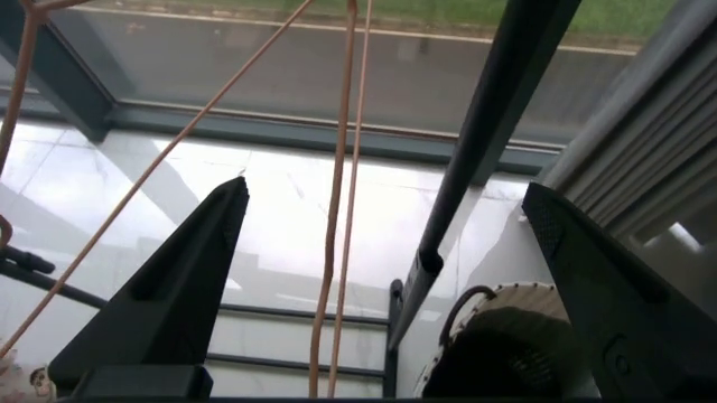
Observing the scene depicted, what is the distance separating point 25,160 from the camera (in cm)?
135.9

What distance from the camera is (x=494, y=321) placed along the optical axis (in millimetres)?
882

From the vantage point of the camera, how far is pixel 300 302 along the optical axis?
1.124 meters

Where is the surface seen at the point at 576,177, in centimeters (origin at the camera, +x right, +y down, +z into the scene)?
(61.9, -6.2, 101.1)

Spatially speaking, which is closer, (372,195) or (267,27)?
(267,27)

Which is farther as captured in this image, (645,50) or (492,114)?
(645,50)

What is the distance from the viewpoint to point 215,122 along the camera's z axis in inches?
53.53

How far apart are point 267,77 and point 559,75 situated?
899mm

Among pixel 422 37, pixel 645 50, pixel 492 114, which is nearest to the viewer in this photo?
pixel 492 114

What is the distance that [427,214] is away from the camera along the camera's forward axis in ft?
4.090

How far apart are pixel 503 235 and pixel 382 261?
417 millimetres

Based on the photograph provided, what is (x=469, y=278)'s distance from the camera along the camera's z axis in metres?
1.151

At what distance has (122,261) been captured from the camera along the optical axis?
1186mm

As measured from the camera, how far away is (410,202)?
4.160 feet

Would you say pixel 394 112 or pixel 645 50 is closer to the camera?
pixel 645 50

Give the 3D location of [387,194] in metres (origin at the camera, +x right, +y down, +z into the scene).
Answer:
(0.108, -0.020, 1.282)

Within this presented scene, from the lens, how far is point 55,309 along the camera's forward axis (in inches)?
43.95

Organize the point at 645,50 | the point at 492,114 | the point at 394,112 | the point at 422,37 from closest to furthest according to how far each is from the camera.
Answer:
the point at 492,114
the point at 645,50
the point at 422,37
the point at 394,112

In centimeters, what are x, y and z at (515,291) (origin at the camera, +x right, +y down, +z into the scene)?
(32.2, 18.6, 72.7)

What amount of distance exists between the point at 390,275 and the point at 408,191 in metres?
0.308

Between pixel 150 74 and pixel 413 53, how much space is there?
3.028 ft

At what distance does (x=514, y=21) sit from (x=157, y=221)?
132.7 centimetres

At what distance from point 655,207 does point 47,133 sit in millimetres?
2117
